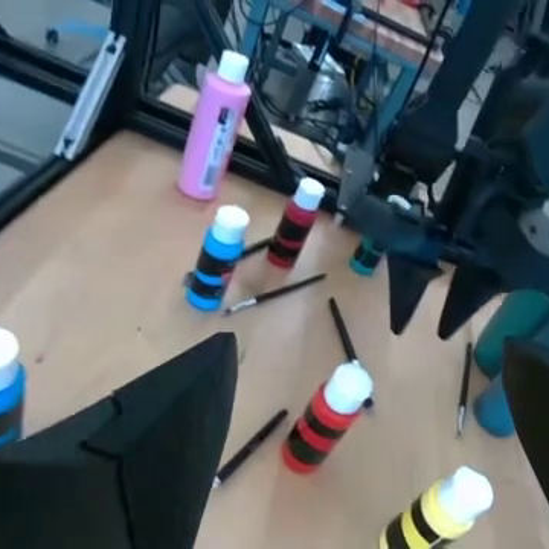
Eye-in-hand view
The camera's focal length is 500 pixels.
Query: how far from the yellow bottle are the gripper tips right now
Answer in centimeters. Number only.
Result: 24.7
